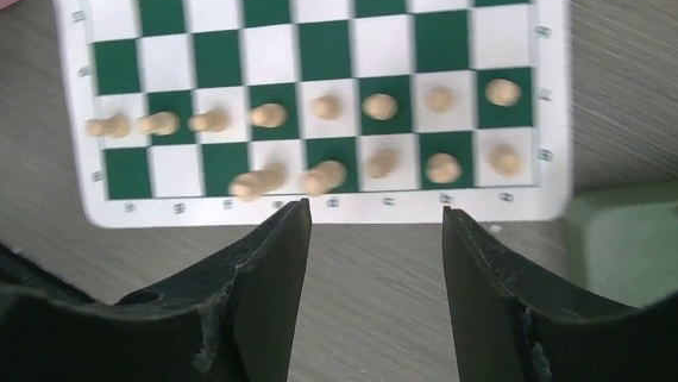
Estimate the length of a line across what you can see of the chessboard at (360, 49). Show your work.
Real span ≈ 33.6 cm
Endpoints: (61, 52), (566, 47)
Span in pixels = √((566 − 61)² + (52 − 47)²) = 505 px
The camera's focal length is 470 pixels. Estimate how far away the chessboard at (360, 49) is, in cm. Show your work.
Distance from the camera = focal length × real span / span in pixels = 470 × 33.6 / 505 = 31.3 cm
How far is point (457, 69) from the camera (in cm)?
28.7
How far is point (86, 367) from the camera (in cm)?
4.4
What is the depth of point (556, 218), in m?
0.290
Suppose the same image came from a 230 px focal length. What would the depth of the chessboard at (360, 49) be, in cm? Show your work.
Distance from the camera = focal length × real span / span in pixels = 230 × 33.6 / 505 = 15.3 cm
